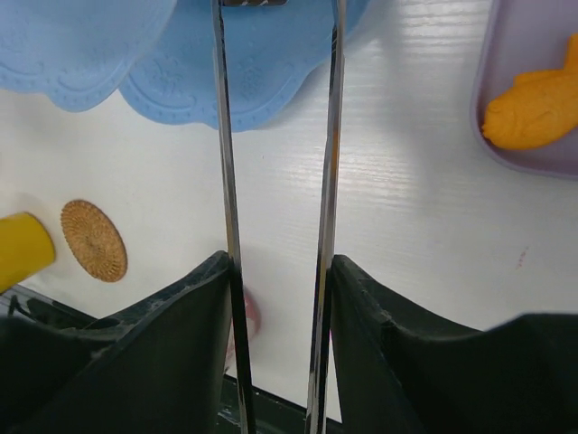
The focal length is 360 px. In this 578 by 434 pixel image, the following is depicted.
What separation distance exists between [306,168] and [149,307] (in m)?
0.183

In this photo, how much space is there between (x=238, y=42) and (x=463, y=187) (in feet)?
0.556

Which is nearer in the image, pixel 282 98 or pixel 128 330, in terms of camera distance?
pixel 128 330

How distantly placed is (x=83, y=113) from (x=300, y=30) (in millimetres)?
245

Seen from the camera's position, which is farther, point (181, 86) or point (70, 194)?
point (70, 194)

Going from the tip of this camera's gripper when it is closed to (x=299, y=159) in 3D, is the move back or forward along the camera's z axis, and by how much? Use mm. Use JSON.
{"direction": "forward", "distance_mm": 103}

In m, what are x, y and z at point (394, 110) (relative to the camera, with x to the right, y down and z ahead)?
(0.064, -0.062, 0.210)

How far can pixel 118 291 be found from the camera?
0.438 meters

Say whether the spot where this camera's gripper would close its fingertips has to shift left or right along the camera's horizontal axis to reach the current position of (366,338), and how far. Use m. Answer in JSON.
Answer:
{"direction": "right", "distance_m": 0.020}

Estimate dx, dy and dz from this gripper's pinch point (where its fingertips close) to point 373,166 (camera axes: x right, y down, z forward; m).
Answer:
(0.059, -0.049, 0.080)

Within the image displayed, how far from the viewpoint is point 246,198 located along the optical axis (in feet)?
0.946

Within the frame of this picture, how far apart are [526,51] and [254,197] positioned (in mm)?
194

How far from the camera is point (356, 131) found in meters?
0.226

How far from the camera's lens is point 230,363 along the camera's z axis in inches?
14.78

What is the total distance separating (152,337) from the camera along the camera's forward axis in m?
0.062

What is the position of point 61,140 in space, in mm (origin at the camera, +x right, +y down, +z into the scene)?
(-240, -79, 375)

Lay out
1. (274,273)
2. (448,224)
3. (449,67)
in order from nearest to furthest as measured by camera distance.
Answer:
1. (449,67)
2. (448,224)
3. (274,273)

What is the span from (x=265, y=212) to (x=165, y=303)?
0.200 m

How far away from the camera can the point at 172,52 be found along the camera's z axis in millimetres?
259

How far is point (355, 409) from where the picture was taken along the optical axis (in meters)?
0.091

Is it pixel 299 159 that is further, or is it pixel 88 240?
pixel 88 240

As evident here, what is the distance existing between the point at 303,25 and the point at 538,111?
131mm

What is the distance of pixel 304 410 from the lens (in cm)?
35.9

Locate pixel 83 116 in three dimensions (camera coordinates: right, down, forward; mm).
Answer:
(-198, -96, 343)

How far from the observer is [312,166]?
0.249 meters

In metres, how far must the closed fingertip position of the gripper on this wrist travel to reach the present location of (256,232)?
0.150

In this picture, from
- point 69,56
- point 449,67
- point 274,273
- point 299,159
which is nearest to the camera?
point 69,56
